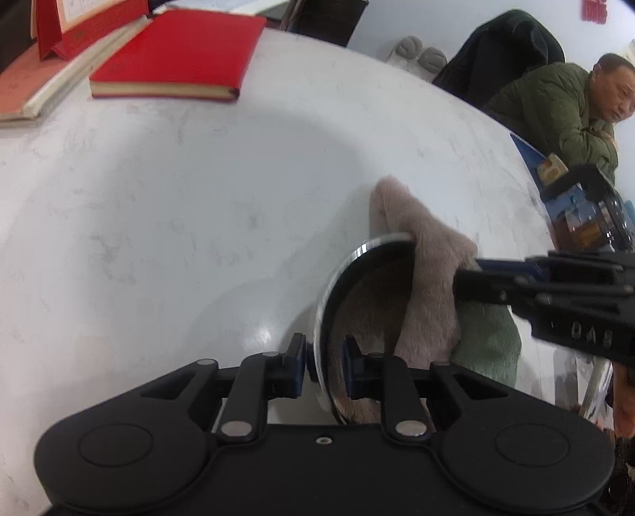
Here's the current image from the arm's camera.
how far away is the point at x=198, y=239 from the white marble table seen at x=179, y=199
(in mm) 40 mm
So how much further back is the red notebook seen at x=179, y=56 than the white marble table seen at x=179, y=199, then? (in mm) 37 mm
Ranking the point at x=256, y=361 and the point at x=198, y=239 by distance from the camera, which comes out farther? the point at x=198, y=239
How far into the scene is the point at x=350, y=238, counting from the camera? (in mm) 235 mm
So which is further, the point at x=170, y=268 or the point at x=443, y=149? the point at x=443, y=149
